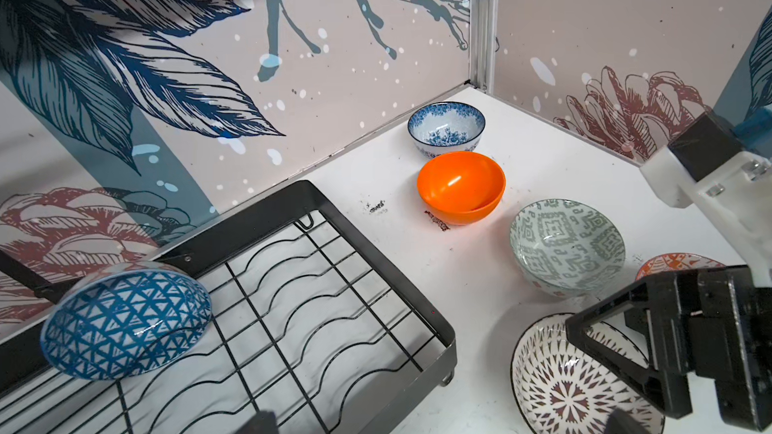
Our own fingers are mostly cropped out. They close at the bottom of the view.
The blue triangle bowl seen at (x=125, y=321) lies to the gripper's left.
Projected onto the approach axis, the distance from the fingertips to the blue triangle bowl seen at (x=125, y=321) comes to 0.18 meters.
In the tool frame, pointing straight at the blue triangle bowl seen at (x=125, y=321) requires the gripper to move down.
